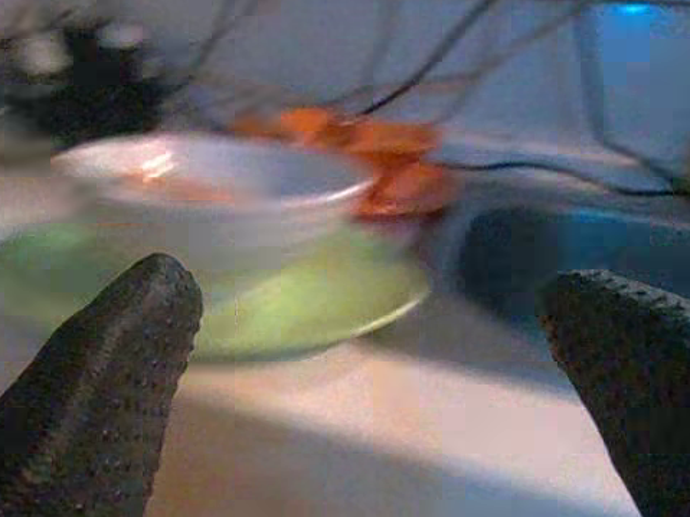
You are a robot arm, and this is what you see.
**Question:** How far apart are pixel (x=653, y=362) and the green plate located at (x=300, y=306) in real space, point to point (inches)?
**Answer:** 9.4 inches

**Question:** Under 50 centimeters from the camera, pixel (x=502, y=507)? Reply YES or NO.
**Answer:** YES

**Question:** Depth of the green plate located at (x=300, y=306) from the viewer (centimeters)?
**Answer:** 30.7 centimeters

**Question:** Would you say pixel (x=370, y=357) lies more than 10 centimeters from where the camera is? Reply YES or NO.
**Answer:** YES

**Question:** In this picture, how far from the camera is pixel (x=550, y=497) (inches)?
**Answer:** 8.3 inches

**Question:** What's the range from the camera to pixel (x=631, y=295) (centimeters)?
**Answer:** 8.2 centimeters

